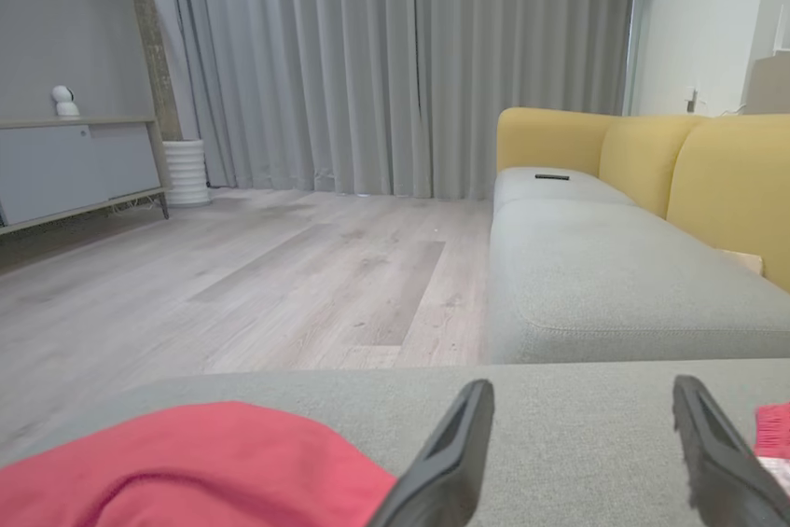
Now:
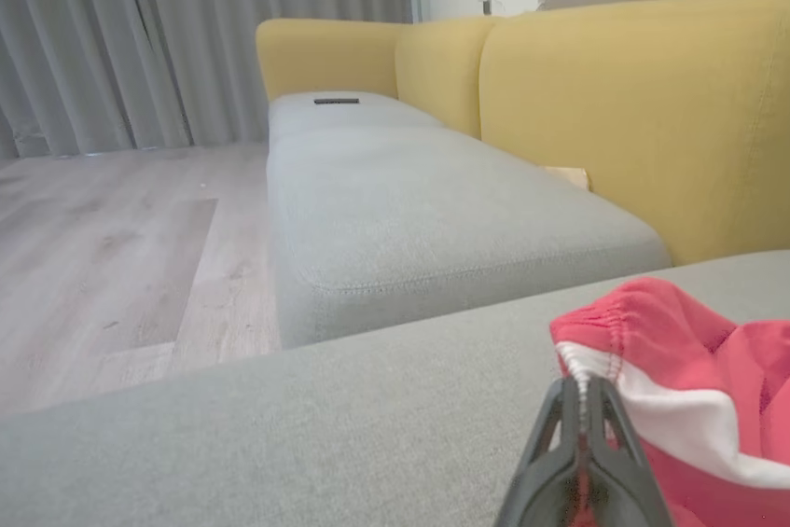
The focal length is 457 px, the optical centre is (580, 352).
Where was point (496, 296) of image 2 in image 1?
[665, 355]
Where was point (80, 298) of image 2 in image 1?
[342, 300]
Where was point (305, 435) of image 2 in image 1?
[534, 421]
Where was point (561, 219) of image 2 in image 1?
[733, 299]
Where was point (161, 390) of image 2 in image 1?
[438, 372]
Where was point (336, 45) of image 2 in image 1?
[558, 131]
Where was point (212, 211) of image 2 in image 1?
[439, 251]
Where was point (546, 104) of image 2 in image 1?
[733, 196]
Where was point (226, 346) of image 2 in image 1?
[434, 357]
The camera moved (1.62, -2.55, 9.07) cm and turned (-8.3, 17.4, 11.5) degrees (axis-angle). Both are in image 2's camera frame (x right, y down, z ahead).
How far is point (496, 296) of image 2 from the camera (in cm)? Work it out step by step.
Same point in image 1: (665, 355)
Lens distortion: small
Without the rotation = (665, 355) rotated by (8.3, -17.4, -11.5) degrees = (518, 286)
Parallax in x = 518 - 496 = 22 px
Pixels from centre = 518 - 580 = -62 px
Depth = (focal length · move right - pixels from centre · move ahead) / parallax = (457 · 1.62 - (-62) · 9.07) / 22 = (740.34 - (-562.34)) / 22 = 1302.68 / 22 = 59.2 cm
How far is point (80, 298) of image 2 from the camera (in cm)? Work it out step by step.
Same point in image 1: (342, 300)
Lens distortion: too large to triangulate
Depth by eye ≈ 108.8 cm
